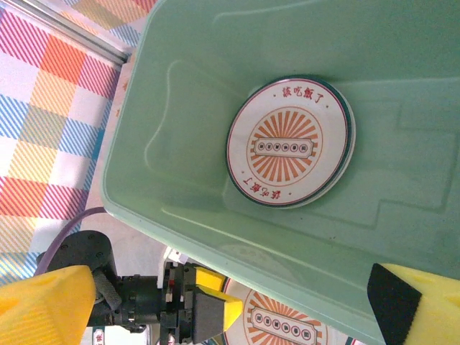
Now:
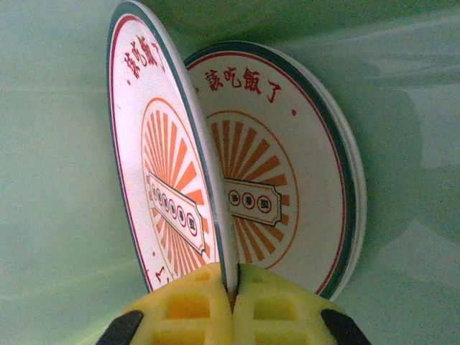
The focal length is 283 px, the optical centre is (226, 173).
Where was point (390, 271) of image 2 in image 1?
[357, 177]
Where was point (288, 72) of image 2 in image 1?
[328, 91]
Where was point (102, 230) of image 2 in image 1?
[195, 158]
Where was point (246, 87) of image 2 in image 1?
[304, 96]
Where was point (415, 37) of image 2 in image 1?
[374, 90]
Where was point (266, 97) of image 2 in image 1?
[314, 100]
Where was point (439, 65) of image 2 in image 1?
[381, 100]
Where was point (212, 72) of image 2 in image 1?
[287, 88]
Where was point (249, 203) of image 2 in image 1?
[294, 148]
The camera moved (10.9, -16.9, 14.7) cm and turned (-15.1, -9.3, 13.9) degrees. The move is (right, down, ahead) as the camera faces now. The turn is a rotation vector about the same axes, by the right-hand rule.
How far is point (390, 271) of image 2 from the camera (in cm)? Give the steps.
Same point in image 1: (357, 177)
Lens distortion: small
Without the rotation = (357, 177) rotated by (15.1, 9.3, -13.9) degrees = (413, 55)
Shift in y = 55 - 271 = -216 px
Pixels from centre = 55 - 173 = -118 px
Depth = (focal length · move down - pixels from centre · move ahead) / shift = (283 · (-16.9) - (-118) · 14.7) / (-216) = (-4782.7 - (-1734.6)) / (-216) = -3048.1 / (-216) = 14.1 cm
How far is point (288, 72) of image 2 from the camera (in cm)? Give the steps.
Same point in image 1: (328, 91)
Lens distortion: small
Without the rotation = (328, 91) rotated by (15.1, 9.3, -13.9) degrees = (364, -44)
Shift in y = -44 - 72 = -116 px
Pixels from centre = -44 - 173 = -217 px
Depth = (focal length · move down - pixels from centre · move ahead) / shift = (283 · (-16.9) - (-217) · 14.7) / (-116) = (-4782.7 - (-3189.9)) / (-116) = -1592.8 / (-116) = 13.7 cm
